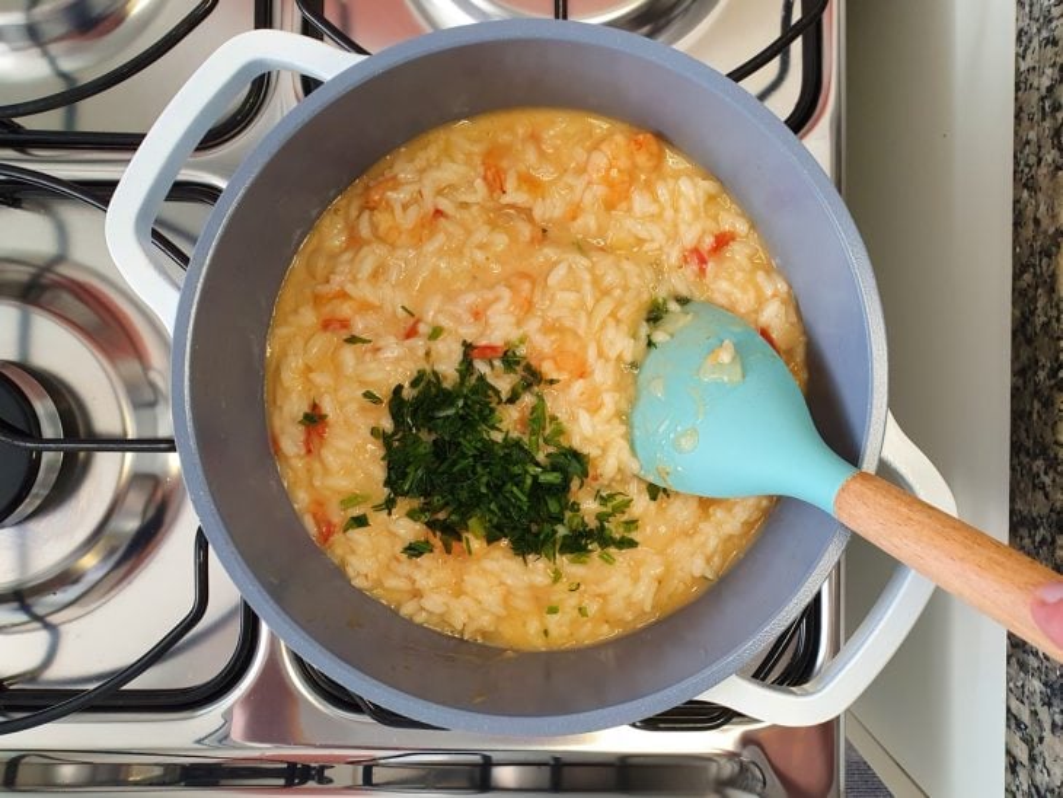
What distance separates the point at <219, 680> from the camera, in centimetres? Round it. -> The point at <219, 680> appears at a camera distance of 59 cm.
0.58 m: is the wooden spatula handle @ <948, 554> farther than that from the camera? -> No
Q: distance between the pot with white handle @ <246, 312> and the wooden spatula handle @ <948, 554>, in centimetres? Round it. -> Straight-line distance, the pot with white handle @ <246, 312> to the wooden spatula handle @ <948, 554>: 27 cm.
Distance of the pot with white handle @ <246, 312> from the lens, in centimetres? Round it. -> Relative to the camera, the pot with white handle @ <246, 312> sits at a depth of 55 cm.
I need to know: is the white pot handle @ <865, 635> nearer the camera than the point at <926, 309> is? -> Yes
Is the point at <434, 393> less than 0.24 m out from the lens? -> No
